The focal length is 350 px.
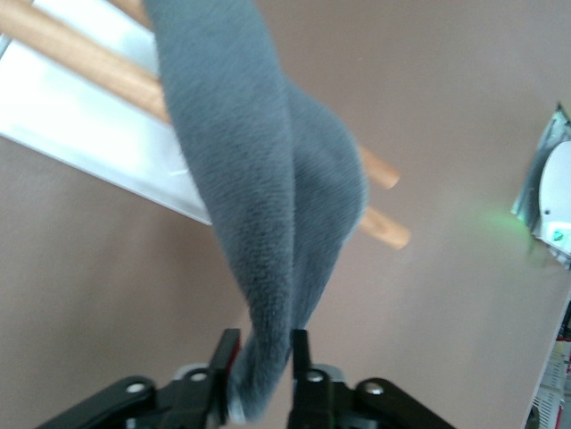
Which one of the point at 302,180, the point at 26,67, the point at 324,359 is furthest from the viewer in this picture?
the point at 324,359

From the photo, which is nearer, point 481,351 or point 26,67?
point 26,67

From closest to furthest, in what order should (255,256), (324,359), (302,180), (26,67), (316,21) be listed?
1. (255,256)
2. (302,180)
3. (26,67)
4. (316,21)
5. (324,359)

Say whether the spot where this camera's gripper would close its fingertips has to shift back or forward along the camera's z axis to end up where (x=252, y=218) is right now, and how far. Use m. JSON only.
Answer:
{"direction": "back", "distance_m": 0.026}

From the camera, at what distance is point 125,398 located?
10.3cm

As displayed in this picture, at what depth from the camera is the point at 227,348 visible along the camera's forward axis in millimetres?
141

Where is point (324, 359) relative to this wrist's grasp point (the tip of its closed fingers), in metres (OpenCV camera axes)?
(0.047, 0.080, 0.183)

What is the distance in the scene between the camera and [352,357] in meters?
0.37

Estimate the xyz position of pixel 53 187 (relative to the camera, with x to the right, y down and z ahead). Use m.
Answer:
(-0.152, -0.020, 0.221)

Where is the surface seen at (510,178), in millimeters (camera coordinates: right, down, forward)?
(312, -56, 481)

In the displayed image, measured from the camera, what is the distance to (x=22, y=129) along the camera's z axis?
0.692ft

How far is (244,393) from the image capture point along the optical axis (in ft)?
0.43

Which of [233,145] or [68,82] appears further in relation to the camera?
[68,82]

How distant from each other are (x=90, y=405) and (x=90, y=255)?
0.16m

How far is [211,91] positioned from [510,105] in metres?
0.47

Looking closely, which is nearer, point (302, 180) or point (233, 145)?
point (233, 145)

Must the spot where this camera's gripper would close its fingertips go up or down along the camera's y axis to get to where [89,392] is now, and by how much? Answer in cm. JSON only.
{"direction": "down", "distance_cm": 6.3}

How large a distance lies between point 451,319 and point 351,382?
0.557 feet

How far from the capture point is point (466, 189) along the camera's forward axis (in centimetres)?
43.3

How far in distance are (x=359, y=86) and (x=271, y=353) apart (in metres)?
0.28

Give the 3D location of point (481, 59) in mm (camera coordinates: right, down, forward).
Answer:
(237, -194, 420)

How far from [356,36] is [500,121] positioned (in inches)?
10.06

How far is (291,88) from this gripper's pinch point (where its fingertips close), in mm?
128

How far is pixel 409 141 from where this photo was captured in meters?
0.38

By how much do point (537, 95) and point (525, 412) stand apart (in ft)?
1.68

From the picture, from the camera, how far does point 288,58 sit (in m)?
0.29

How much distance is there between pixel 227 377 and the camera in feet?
0.42
